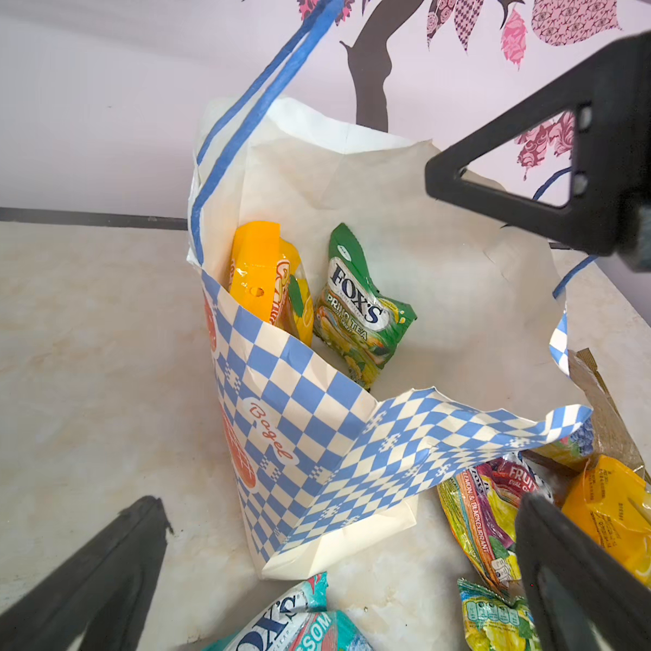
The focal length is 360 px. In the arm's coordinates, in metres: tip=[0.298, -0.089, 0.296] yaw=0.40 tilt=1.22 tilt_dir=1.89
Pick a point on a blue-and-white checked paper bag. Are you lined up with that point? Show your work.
Blue-and-white checked paper bag: at (336, 453)
Where the gripper would land if lowered straight down: (262, 619)
Offset right in the picture ~ 0.013 m
Offset up in the picture ~ 0.038 m
Picture right, in the arm's axes = (cos(yaw), sin(yaw)) = (cos(0.40), sin(0.40)) = (0.921, 0.389)
Picture up, in the arm's axes = (-sin(yaw), cos(yaw)) = (-0.389, 0.921)
Move = offset right * picture right + offset up * picture up = 0.013 * (0.921, 0.389) + 0.038 * (-0.389, 0.921) = (-0.003, 0.040) m
Target = tip + move = (0.298, -0.089) + (-0.003, 0.040) = (0.295, -0.049) m
Length of the move = sqrt((-0.003)**2 + 0.040**2) = 0.040 m
Lined up (within 0.02 m)? 0.040 >= 0.02, so no
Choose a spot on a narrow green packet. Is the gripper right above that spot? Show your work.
Narrow green packet: at (364, 321)
Where the gripper would land if lowered straight down: (262, 619)
Offset right in the picture ~ 0.073 m
Offset up in the picture ~ 0.224 m
Picture right, in the arm's axes = (cos(yaw), sin(yaw)) = (cos(0.40), sin(0.40)) = (0.921, 0.389)
Picture up, in the arm's axes = (-sin(yaw), cos(yaw)) = (-0.389, 0.921)
Move = offset right * picture right + offset up * picture up = 0.073 * (0.921, 0.389) + 0.224 * (-0.389, 0.921) = (-0.020, 0.235) m
Target = tip + move = (0.298, -0.089) + (-0.020, 0.235) = (0.278, 0.146) m
Length of the move = sqrt((-0.020)**2 + 0.235**2) = 0.236 m
Lined up (within 0.02 m)? 0.236 >= 0.02, so no
